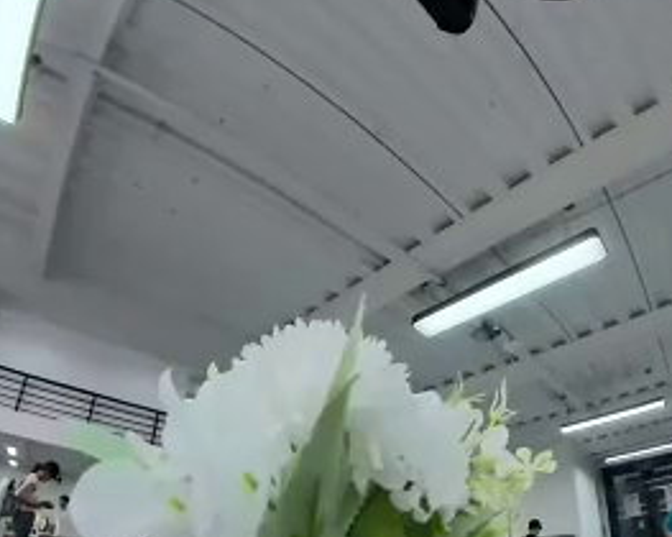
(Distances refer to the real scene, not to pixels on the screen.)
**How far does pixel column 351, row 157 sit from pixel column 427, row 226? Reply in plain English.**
Pixel column 351, row 157 lies at a distance from pixel column 427, row 226 of about 64.5 centimetres.

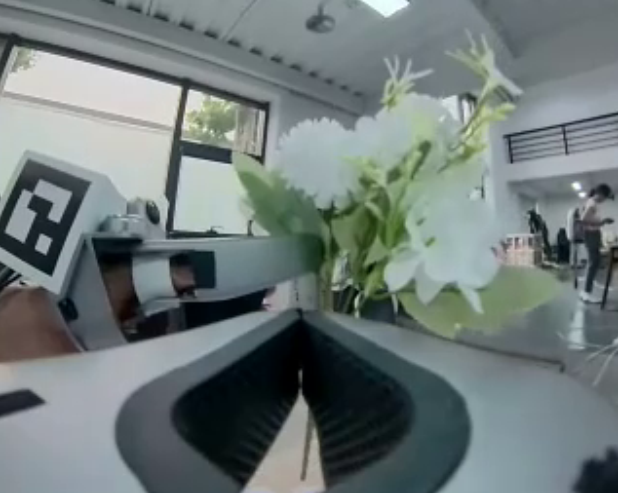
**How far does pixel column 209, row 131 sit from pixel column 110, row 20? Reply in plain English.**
Pixel column 209, row 131 lies at a distance from pixel column 110, row 20 of about 139.6 centimetres.

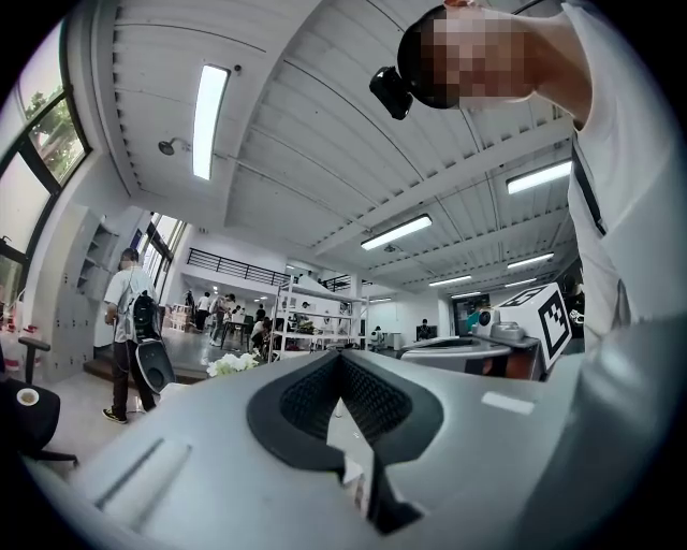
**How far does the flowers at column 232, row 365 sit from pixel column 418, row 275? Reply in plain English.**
The flowers at column 232, row 365 lies at a distance from pixel column 418, row 275 of about 514.4 centimetres.

